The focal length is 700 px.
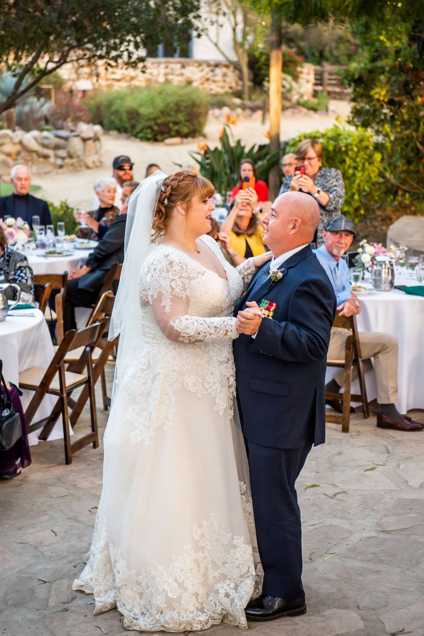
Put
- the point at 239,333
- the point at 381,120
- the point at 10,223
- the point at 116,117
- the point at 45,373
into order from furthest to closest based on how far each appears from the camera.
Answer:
the point at 116,117
the point at 381,120
the point at 10,223
the point at 45,373
the point at 239,333

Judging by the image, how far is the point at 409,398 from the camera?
558 cm

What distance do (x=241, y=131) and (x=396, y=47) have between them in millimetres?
11632

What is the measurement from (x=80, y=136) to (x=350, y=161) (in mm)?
10780

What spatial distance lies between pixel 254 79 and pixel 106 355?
24300 mm

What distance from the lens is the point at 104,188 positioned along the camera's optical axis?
7.92 metres

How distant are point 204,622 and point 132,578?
346 millimetres

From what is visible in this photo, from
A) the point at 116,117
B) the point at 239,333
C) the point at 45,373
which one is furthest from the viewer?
the point at 116,117

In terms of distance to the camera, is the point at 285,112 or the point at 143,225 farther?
the point at 285,112

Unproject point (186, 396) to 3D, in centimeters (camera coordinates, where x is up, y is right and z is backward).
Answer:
(-33, -11, -294)

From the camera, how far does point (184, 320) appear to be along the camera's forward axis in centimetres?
279

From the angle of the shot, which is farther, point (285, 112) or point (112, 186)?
point (285, 112)

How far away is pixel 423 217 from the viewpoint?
10.3 m

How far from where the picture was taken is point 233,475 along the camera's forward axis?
2970mm

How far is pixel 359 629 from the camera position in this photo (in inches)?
113

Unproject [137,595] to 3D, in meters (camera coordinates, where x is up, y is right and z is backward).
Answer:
(-1.17, -0.31, -2.93)

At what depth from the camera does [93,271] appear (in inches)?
274

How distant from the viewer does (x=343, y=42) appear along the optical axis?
2739 centimetres

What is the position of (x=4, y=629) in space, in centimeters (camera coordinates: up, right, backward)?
(-130, -87, -290)

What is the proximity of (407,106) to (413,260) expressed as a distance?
19.4 feet

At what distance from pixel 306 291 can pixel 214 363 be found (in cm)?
53

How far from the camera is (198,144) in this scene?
34.5ft
